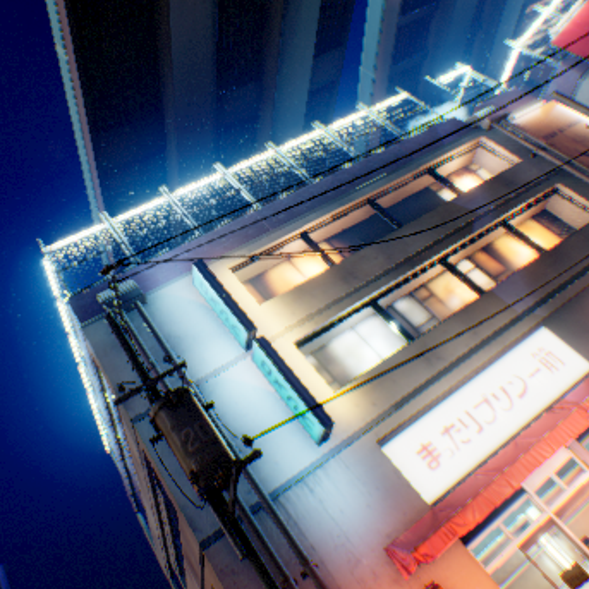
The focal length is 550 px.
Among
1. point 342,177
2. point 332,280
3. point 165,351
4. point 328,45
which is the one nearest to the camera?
point 165,351

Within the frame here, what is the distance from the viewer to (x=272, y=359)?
13.3 metres

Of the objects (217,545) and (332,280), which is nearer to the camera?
(217,545)

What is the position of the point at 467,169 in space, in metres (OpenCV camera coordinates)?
(6.25, -4.78, 21.26)

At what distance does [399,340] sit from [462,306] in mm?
1951

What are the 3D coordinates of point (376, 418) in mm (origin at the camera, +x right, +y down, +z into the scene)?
(1746, 2734, 13810)

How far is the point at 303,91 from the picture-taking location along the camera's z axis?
32.4 meters

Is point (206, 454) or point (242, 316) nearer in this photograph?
point (206, 454)

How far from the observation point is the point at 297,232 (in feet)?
56.5

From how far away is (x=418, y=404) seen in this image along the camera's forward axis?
46.5 ft

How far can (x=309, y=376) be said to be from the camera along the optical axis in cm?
1419

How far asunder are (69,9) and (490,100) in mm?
17848

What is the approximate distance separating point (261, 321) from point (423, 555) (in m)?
6.17

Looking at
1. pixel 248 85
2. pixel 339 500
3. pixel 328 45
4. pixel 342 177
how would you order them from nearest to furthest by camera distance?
pixel 339 500 < pixel 342 177 < pixel 248 85 < pixel 328 45

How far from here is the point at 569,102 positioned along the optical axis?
18.3 m

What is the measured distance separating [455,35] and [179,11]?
70.1 ft

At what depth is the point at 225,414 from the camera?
524 inches

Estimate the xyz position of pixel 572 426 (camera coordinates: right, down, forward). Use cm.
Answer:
(563, 260, 1326)

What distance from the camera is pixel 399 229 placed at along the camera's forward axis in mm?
17544

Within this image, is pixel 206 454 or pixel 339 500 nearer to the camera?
pixel 206 454

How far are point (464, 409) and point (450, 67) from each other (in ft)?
104

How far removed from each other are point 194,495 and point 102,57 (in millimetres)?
20626

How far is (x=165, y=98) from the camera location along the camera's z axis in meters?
27.1
